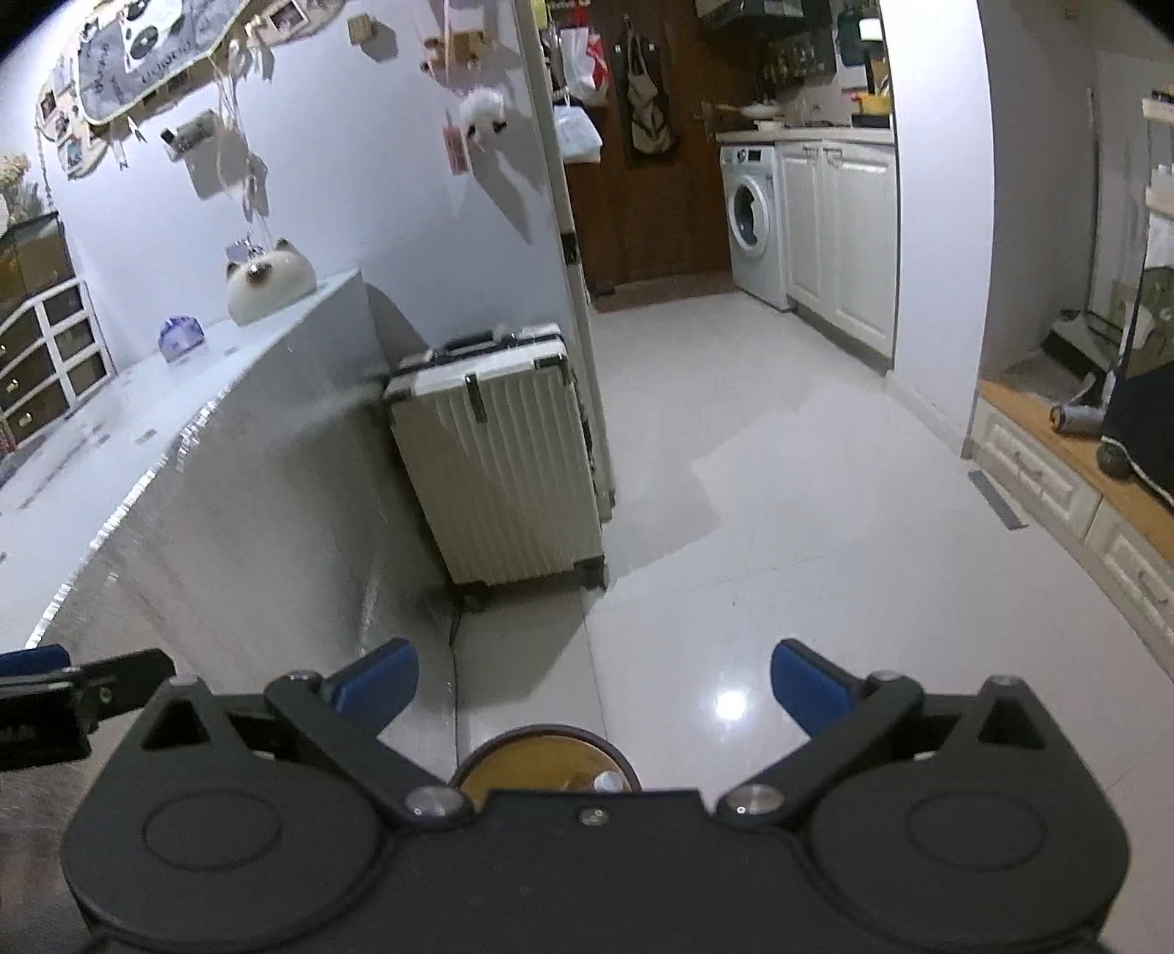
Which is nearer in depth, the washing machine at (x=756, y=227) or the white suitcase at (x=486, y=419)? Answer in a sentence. Between the washing machine at (x=756, y=227) and the white suitcase at (x=486, y=419), the one more in the foreground is the white suitcase.
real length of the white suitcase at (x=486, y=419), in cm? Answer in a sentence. The span of the white suitcase at (x=486, y=419) along its longest direction is 52.0 centimeters.
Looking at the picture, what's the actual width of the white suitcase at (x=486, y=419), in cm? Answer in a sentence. The white suitcase at (x=486, y=419) measures 34.4 centimeters across.
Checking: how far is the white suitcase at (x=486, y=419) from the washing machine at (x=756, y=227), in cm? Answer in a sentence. The distance from the white suitcase at (x=486, y=419) to the washing machine at (x=756, y=227) is 208.5 centimeters.
